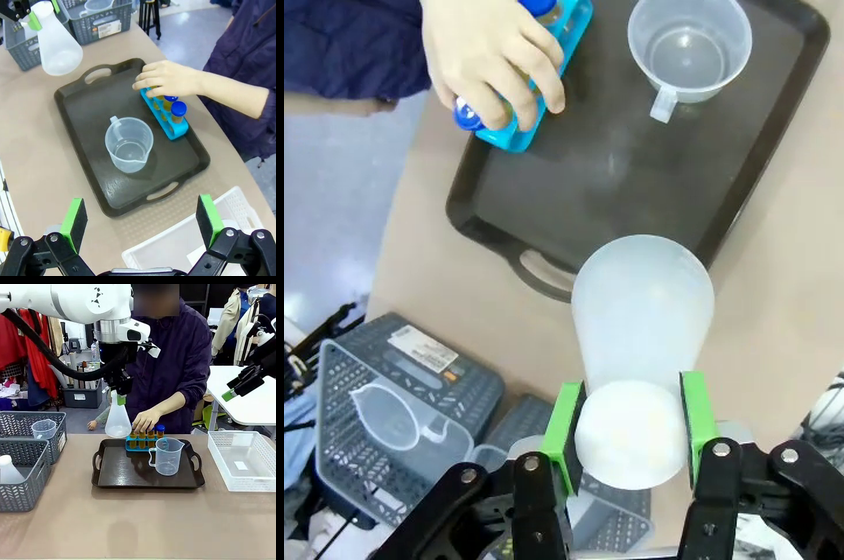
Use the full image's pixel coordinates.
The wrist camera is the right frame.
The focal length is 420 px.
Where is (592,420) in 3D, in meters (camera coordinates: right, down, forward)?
(0.008, 0.043, 0.126)

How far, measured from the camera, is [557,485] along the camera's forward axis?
0.10 metres

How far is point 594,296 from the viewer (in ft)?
0.66

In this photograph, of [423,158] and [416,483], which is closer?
[423,158]

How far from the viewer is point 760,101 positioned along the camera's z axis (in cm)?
37.0

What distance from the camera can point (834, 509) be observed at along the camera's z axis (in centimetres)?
7.1

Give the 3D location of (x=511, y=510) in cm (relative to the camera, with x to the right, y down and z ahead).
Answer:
(-1.5, 6.2, 10.2)

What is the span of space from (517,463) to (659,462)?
0.04 meters

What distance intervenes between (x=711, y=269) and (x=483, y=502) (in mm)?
395

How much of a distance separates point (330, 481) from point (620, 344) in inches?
25.45

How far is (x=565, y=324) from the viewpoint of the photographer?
50.5 cm

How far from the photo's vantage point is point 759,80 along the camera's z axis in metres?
0.36

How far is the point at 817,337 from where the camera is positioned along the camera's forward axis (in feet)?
1.41

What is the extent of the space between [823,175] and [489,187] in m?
0.37

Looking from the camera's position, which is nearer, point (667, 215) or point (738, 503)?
point (738, 503)

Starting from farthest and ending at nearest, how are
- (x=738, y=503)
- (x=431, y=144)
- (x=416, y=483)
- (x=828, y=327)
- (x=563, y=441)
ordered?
(x=416, y=483) > (x=431, y=144) > (x=828, y=327) > (x=563, y=441) > (x=738, y=503)

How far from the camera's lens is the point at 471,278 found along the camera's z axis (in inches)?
20.44
